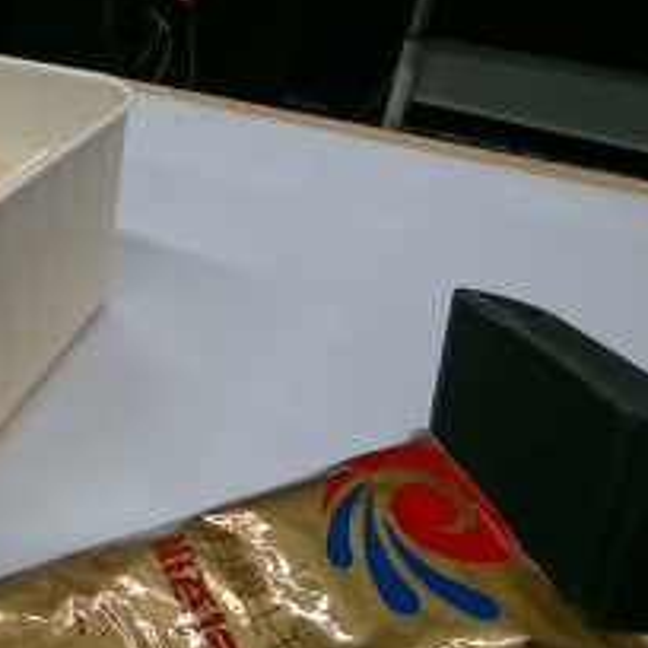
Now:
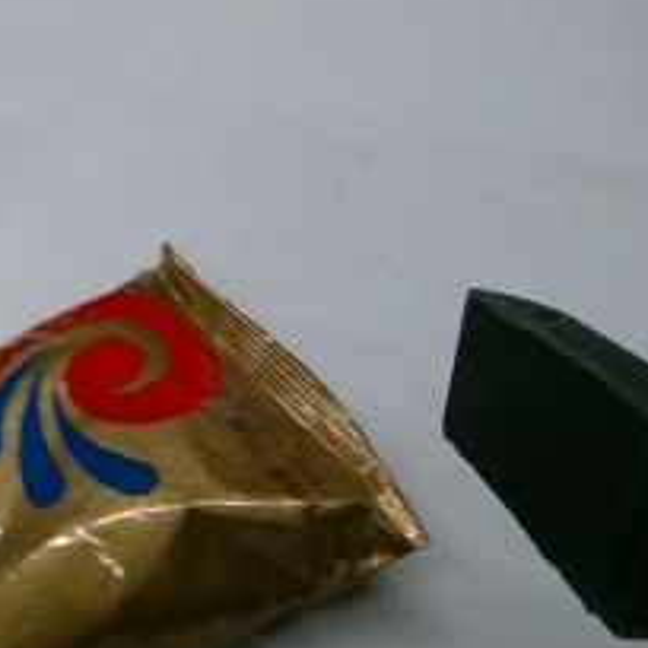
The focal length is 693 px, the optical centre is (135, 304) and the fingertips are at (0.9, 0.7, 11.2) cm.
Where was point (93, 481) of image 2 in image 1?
[443, 601]
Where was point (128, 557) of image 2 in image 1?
out of view
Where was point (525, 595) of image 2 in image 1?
out of view
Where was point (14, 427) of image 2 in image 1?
[359, 543]
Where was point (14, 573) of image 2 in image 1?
out of view
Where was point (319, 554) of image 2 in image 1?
out of view
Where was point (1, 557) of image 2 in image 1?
out of view
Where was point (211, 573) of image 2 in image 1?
out of view
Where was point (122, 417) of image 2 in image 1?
[452, 553]
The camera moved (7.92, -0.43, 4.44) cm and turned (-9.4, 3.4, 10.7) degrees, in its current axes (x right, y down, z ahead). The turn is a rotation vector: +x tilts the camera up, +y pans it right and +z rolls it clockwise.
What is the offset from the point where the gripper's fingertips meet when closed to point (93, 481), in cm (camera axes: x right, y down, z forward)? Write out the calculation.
In image 1: (443, 601)
Lens distortion: small
Without the rotation = (443, 601) rotated by (9.4, -3.4, -10.7) degrees = (418, 416)
Shift in x = 418 - 93 = 325 px
Pixels from centre = 418 - 135 = 283 px
Depth = (focal length * move right - pixels from centre * move ahead) / shift = (693 * 7.92 - 283 * 4.44) / 325 = (5488.56 - 1256.52) / 325 = 4232.04 / 325 = 13.0 cm
Right of the camera = (x - centre x) * depth / focal length = (93 - 135) * 13.0 / 693 = -0.8 cm
Down from the camera = (y - centre y) * depth / focal length = (481 - 304) * 13.0 / 693 = 3.3 cm
Offset = (right, down, depth) - fingertips = (-0.8, 3.3, 13.0) - (0.9, 0.7, 11.2) = (-1.7, 2.6, 1.8) cm
Would the fingertips close on that exact spot? no
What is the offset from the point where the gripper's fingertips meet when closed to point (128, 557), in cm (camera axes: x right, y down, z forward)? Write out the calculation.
In image 1: out of view, so can't triangulate
Depth ≈ 11.8 cm
Right of the camera = (x - centre x) * depth / focal length = (128 - 135) * 11.8 / 693 = -0.1 cm
Down from the camera = (y - centre y) * depth / focal length = (557 - 304) * 11.8 / 693 = 4.3 cm
Offset = (right, down, depth) - fingertips = (-0.1, 4.3, 11.8) - (0.9, 0.7, 11.2) = (-1.0, 3.6, 0.6) cm
Would the fingertips close on that exact spot? no
